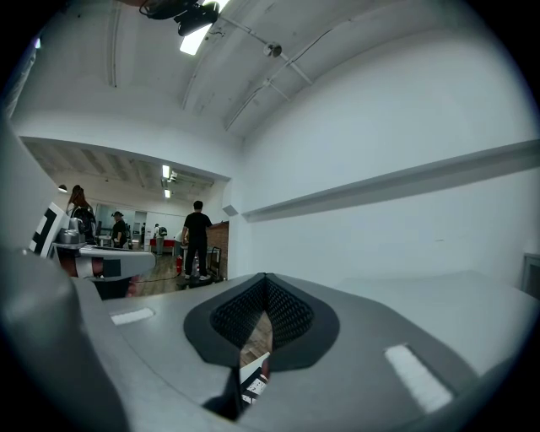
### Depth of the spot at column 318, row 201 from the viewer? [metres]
~1.181 m.

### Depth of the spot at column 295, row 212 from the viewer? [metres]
~1.385 m.

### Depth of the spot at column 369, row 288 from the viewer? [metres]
~0.672 m.

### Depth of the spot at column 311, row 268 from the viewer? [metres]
~1.138 m.

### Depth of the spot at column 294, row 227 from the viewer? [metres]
~1.377 m.

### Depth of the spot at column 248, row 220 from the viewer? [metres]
~2.153 m.

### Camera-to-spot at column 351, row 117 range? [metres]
~0.813 m.

